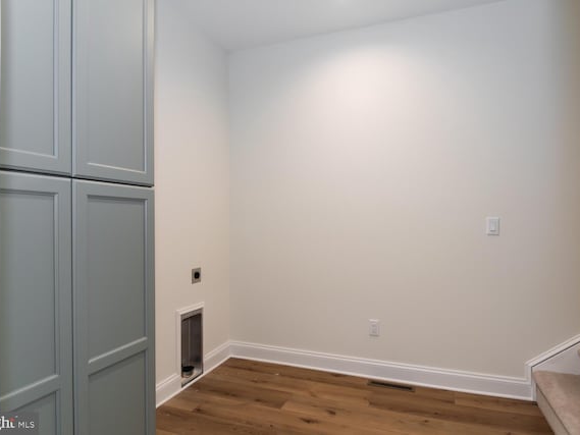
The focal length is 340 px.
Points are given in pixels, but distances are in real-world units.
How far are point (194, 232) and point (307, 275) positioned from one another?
0.97 meters

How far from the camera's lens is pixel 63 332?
114 centimetres

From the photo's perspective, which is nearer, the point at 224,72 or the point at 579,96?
the point at 579,96

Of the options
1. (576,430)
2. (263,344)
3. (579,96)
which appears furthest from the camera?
(263,344)

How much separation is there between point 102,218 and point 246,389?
172cm

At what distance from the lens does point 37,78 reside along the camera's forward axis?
1059 mm

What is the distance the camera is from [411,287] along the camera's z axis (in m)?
2.52

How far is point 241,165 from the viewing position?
3.04 metres

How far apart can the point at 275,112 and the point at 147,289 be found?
193cm

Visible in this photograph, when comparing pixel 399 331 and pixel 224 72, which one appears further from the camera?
pixel 224 72

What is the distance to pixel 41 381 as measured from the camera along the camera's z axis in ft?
3.52

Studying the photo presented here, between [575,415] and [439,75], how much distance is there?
219cm

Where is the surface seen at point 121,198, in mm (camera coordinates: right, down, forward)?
(-678, -78, 1380)

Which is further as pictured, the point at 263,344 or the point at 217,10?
the point at 263,344

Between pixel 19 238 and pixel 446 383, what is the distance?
2635 mm

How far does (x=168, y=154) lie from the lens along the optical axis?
235 centimetres

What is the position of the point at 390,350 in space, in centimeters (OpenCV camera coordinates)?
(77, 102, 258)

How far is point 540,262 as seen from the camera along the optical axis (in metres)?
2.23

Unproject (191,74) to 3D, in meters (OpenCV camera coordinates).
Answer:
(-0.75, -1.08, 2.59)

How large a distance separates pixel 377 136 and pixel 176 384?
2.32 m

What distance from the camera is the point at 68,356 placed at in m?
1.15

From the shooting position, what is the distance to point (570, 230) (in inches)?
85.7

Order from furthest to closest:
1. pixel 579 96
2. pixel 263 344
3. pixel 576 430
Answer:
pixel 263 344, pixel 579 96, pixel 576 430
